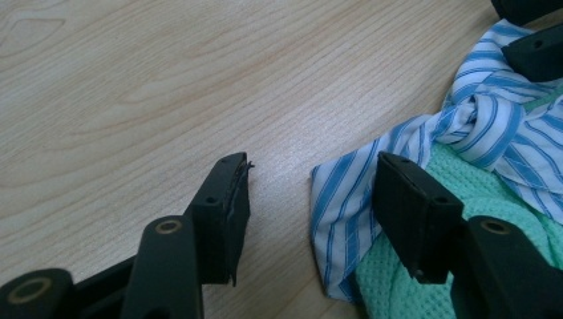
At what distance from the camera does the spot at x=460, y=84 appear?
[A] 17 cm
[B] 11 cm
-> B
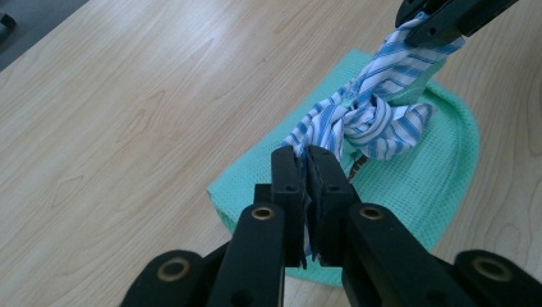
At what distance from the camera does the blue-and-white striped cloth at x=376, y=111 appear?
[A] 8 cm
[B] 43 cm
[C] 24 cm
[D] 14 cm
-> D
